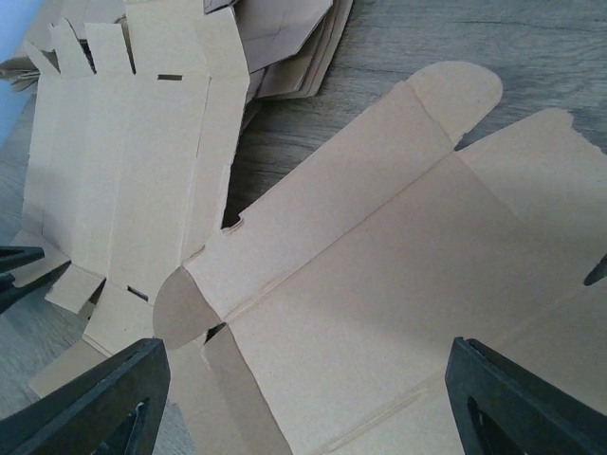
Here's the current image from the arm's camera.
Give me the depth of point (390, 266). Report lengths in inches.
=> about 8.7 in
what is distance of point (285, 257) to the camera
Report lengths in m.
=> about 0.248 m
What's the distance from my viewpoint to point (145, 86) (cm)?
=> about 30.0 cm
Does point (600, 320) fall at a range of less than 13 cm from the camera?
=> no
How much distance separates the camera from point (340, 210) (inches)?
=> about 9.5 in
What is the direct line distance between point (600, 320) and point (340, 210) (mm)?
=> about 144 mm
